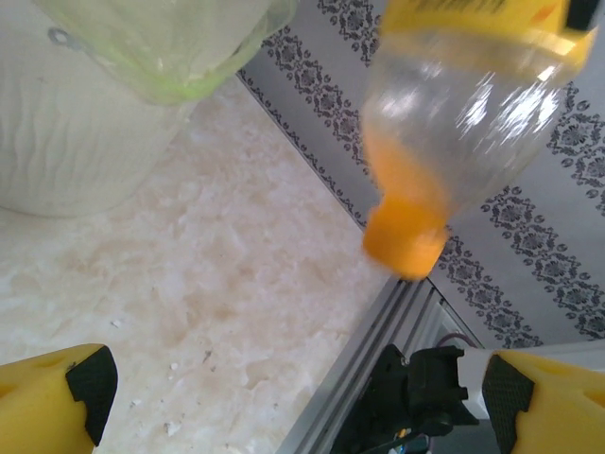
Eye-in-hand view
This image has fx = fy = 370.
In the real scene, point (220,295) and point (579,322) are separated by 24 inches, point to point.
In the real scene, point (110,245) and point (371,42) are separated by 20 inches, point to point.
In the real scene, point (213,390) and point (342,303) are separated by 10 inches, point to point.
From the lens, point (579,322) is about 25 inches away.
